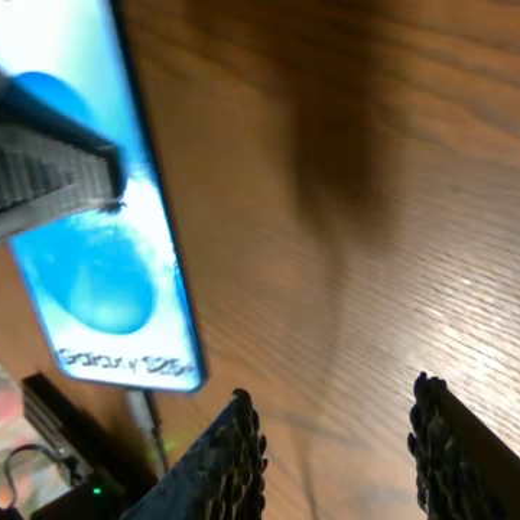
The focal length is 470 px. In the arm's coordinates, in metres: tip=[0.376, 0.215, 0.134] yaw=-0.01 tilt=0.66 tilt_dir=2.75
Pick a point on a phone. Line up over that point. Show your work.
Phone: at (98, 262)
Spot straight below the gripper: (510, 286)
Gap right in the picture ≈ -0.119 m
Gap up in the picture ≈ 0.017 m
Picture right, in the arm's axes = (cos(yaw), sin(yaw)) = (cos(-0.01), sin(-0.01)) = (1.000, -0.010)
Picture up, in the arm's axes = (-sin(yaw), cos(yaw)) = (0.010, 1.000)
Move = gap right × picture right + gap up × picture up = -0.119 × (1.000, -0.010) + 0.017 × (0.010, 1.000) = (-0.119, 0.018) m
Goal = tip + move = (0.376, 0.215) + (-0.119, 0.018) = (0.257, 0.233) m
Distance to move = √((-0.119)² + 0.018²) = 0.120 m
Already lined up (within 0.02 m)? 0.120 ≥ 0.02, so no
